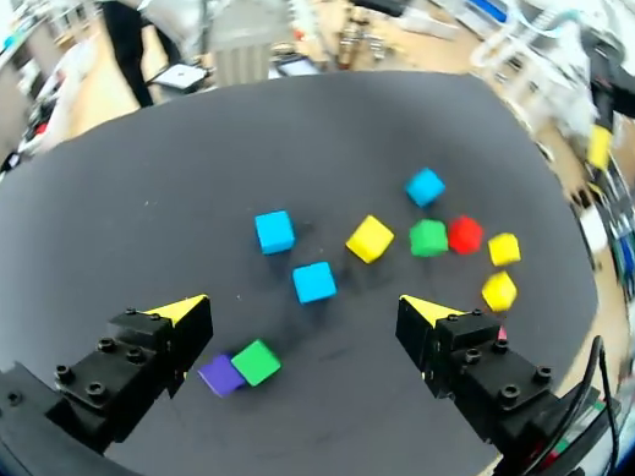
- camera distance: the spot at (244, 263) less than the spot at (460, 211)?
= yes
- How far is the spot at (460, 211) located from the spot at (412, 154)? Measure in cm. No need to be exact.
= 10
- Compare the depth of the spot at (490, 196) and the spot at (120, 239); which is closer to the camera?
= spot at (120, 239)
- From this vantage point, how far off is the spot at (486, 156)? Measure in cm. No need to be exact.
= 37
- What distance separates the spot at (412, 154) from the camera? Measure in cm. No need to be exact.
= 33
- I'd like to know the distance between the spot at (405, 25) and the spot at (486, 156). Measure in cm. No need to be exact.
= 273
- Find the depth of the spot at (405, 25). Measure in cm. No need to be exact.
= 196
